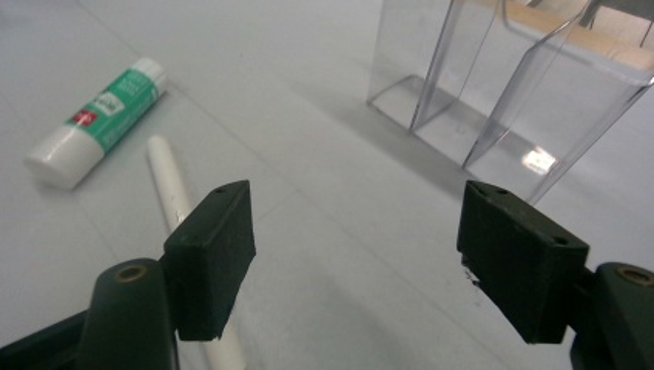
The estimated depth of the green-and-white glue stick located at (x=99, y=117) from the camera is 18.8 cm.
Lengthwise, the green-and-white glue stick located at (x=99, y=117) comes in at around 9.9 cm.
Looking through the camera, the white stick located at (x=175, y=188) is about 17.4 cm away.
